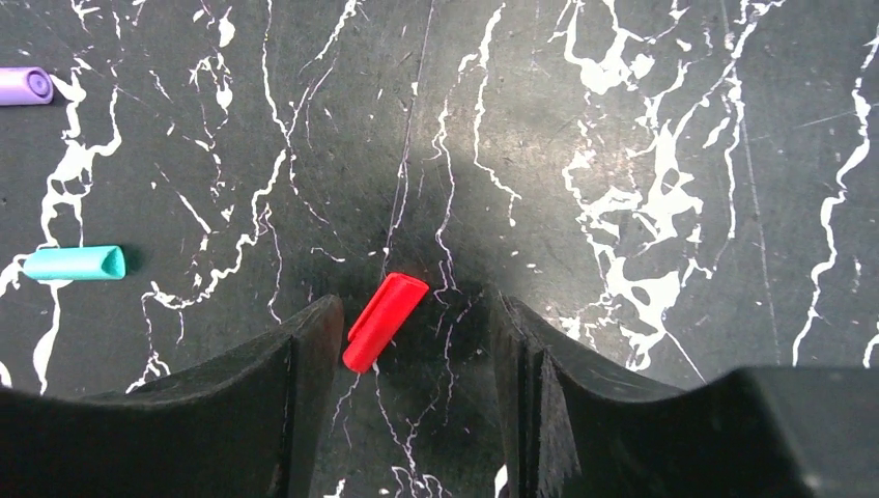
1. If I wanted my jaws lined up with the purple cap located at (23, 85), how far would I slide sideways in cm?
left 13.3
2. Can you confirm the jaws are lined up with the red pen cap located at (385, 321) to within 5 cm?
yes
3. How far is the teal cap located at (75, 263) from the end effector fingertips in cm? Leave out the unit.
12.7
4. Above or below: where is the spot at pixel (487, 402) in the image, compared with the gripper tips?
below
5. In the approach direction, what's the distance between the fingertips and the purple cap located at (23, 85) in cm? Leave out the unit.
6.2
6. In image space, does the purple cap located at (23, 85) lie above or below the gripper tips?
above
